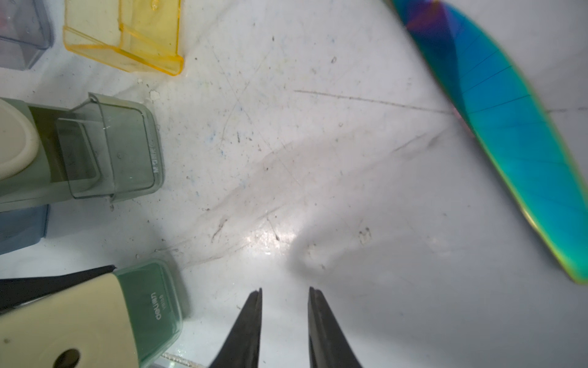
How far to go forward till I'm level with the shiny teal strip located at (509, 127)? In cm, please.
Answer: About 1.0 cm, forward only.
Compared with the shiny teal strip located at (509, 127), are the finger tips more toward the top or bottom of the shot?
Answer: The finger tips are nearer the bottom of the shot than the shiny teal strip located at (509, 127).
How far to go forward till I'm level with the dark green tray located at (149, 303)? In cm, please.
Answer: About 2.2 cm, forward only.
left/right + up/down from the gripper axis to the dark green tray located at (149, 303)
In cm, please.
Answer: Go 8.7 cm to the left and 3.3 cm down.
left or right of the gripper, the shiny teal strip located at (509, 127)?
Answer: I'd say right.
